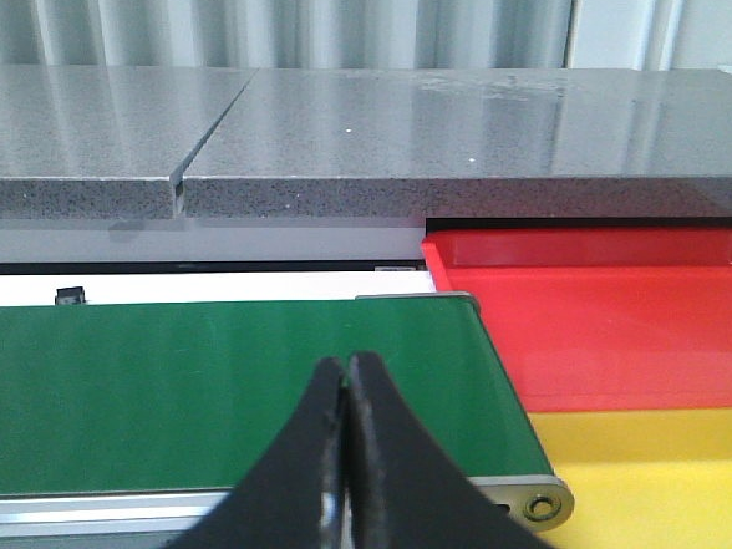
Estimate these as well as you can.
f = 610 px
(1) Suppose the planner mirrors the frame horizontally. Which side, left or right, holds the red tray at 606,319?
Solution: left
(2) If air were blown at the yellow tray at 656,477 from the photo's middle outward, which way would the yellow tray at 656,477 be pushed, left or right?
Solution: right
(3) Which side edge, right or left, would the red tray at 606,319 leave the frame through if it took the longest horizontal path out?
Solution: left
